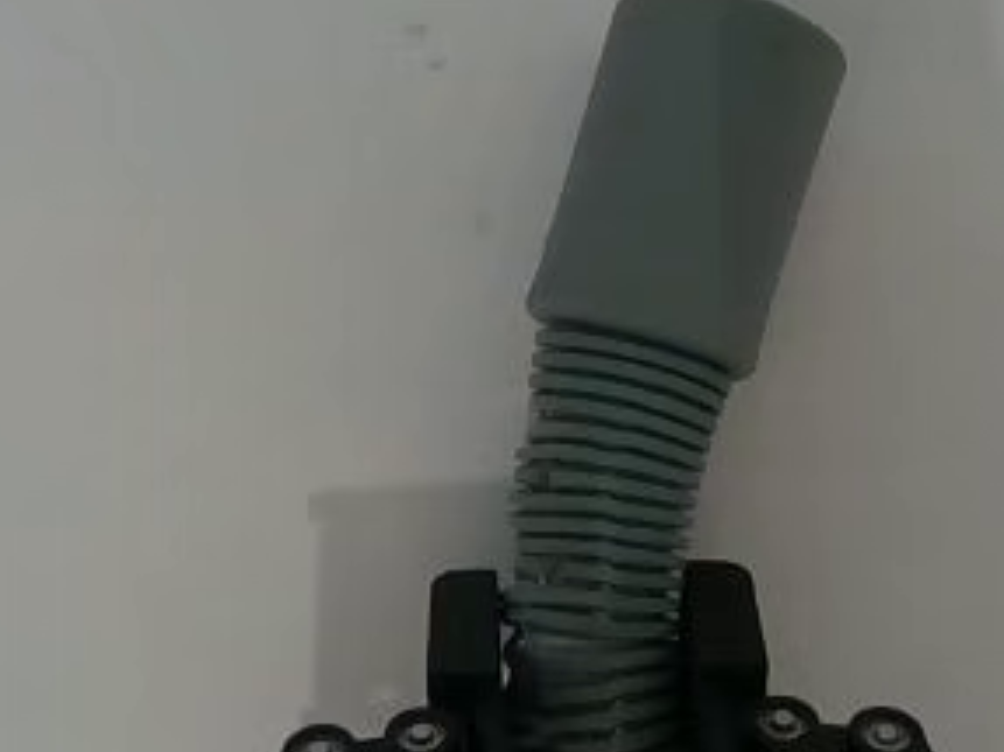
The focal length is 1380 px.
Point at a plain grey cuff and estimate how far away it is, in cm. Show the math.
Position in the image: (690, 159)
Endpoints: (579, 138), (800, 204)
Apparent size = sqrt((800 - 579)^2 + (204 - 138)^2) = 231 px
True size ≈ 2.5 cm
Depth = focal length * true size / apparent size = 1380 * 2.5 / 231 = 14.9 cm
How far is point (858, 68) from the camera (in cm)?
15.6
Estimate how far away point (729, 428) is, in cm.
16.2
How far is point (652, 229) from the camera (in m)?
0.147
